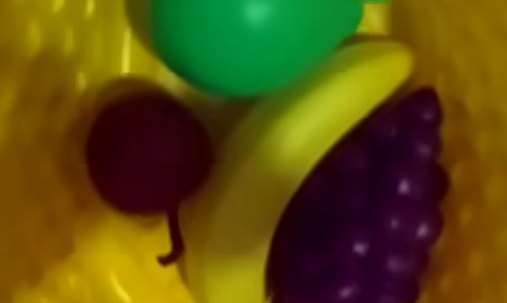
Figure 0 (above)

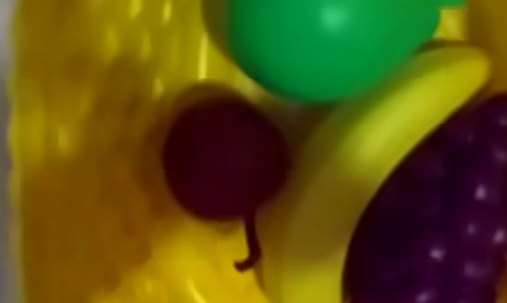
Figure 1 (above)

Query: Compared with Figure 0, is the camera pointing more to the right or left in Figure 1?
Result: Left.
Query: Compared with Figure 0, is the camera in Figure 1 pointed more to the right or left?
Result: Left.
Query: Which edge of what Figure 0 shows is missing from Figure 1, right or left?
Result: Right.
